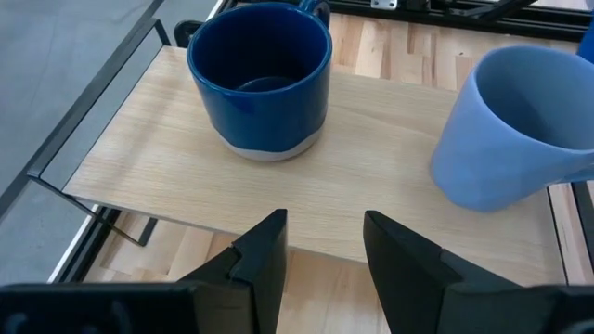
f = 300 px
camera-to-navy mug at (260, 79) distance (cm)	30.7
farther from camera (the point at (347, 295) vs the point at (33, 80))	point at (33, 80)
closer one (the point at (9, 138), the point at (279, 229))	point at (279, 229)
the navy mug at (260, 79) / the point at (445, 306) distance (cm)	28.5
